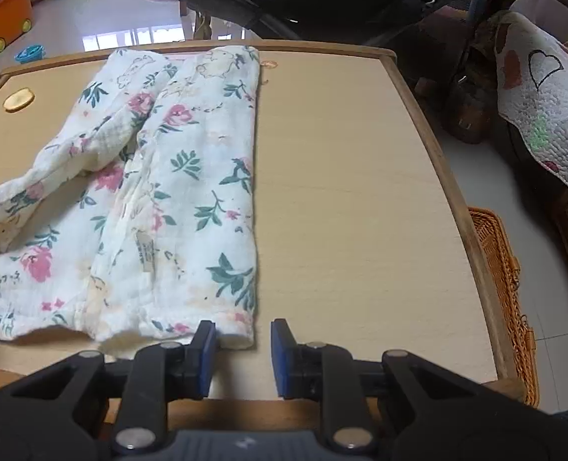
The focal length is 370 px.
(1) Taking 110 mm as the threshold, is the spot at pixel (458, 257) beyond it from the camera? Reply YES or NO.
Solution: YES
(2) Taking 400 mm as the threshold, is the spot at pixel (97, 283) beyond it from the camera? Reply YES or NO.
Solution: NO
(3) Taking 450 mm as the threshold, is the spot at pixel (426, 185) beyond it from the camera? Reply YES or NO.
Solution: NO
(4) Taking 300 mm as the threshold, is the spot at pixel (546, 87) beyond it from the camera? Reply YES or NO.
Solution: YES
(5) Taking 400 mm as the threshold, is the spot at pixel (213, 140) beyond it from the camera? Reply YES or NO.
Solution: NO
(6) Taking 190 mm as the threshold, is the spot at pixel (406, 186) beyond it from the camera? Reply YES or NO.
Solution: YES
